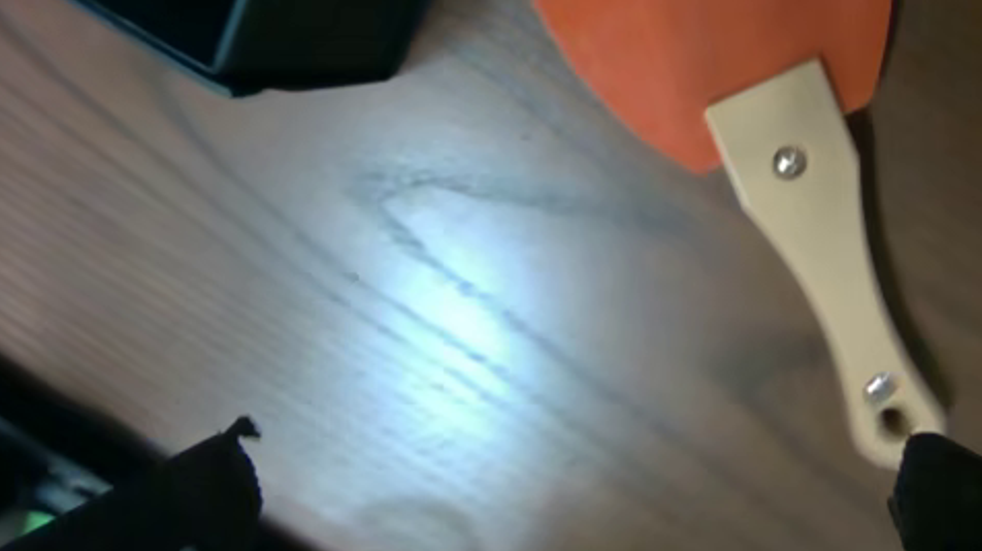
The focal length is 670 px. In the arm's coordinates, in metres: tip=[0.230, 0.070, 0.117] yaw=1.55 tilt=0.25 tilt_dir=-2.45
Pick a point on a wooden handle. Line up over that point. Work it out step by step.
Wooden handle: pixel (778, 124)
Going straight down, the gripper lands at: (637, 256)
Gap right in the picture ≈ 0.040 m
Gap up in the picture ≈ 0.045 m
Picture right, in the arm's axes = (cos(yaw), sin(yaw)) = (cos(1.55), sin(1.55)) = (0.021, 1.000)
Picture up, in the arm's axes = (-sin(yaw), cos(yaw)) = (-1.000, 0.021)
Move = gap right × picture right + gap up × picture up = 0.040 × (0.021, 1.000) + 0.045 × (-1.000, 0.021) = (-0.044, 0.041) m
Target = tip + move = (0.230, 0.070) + (-0.044, 0.041) = (0.186, 0.111) m
Length of the move = √((-0.044)² + 0.041²) = 0.060 m
Lined up already (within 0.02 m)? 0.060 ≥ 0.02, so no
